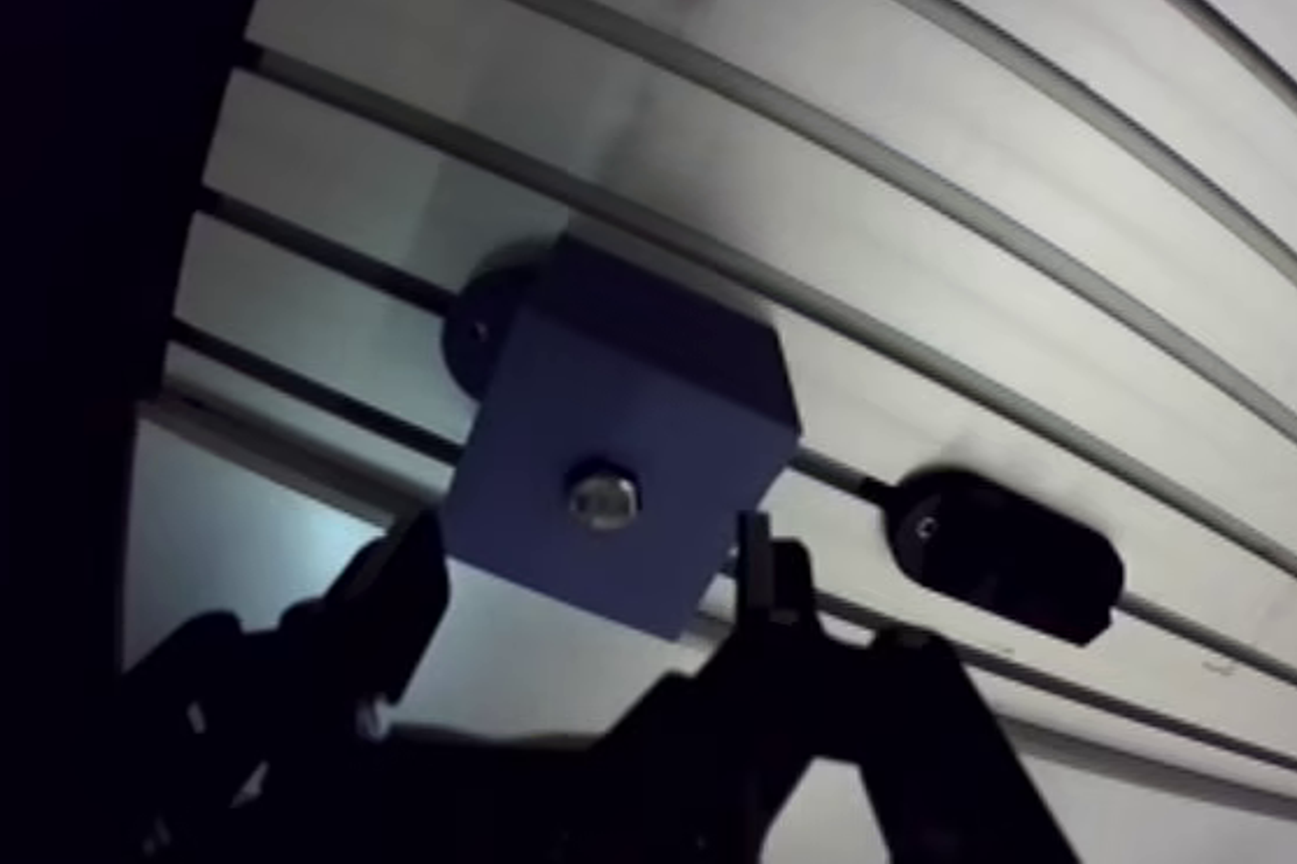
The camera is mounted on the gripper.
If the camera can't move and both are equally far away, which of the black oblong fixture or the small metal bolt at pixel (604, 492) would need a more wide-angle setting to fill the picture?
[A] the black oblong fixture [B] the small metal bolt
[A]
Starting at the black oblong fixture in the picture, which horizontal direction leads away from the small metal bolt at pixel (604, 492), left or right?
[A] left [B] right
[B]
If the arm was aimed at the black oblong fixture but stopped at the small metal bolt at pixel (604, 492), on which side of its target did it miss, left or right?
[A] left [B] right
[A]
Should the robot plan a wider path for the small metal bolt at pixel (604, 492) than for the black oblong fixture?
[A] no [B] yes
[A]
